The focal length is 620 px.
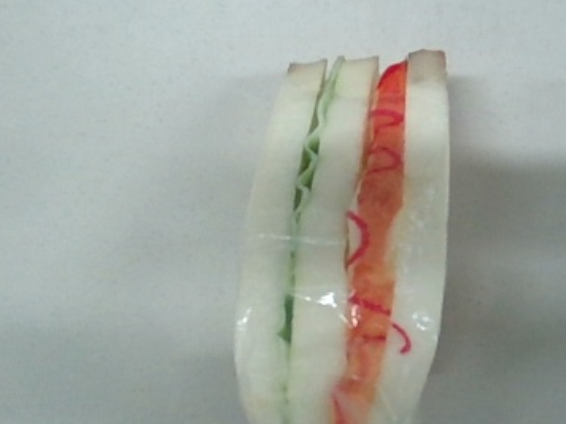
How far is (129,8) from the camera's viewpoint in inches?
8.67

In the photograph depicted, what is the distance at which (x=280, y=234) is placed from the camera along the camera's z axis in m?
0.140

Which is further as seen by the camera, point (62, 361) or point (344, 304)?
point (62, 361)

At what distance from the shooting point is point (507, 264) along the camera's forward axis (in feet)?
0.713

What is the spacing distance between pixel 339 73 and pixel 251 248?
64 mm

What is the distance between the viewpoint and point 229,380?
9.76 inches

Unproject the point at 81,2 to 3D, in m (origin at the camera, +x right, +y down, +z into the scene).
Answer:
(-0.066, -0.070, 0.222)

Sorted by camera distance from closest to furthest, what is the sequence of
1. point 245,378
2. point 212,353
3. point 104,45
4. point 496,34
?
point 245,378 → point 496,34 → point 104,45 → point 212,353

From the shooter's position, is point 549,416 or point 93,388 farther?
point 93,388

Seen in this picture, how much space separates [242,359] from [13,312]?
0.158 meters

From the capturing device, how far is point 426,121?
0.155m

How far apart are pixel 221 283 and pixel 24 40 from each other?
10.8 cm

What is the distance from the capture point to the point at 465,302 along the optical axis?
22.3 centimetres

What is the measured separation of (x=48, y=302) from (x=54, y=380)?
0.111 feet

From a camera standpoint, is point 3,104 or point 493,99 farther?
point 3,104

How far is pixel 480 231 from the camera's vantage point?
216 mm

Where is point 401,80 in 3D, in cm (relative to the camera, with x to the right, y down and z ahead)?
(3.3, -3.6, 17.0)

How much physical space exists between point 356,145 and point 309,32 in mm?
74

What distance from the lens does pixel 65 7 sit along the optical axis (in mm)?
224

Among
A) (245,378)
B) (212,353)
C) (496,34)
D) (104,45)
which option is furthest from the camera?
(212,353)

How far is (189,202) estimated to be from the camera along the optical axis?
0.233 meters

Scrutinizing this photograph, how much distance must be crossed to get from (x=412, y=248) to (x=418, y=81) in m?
0.056

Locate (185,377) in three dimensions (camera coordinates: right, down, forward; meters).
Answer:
(-0.038, 0.066, 0.251)
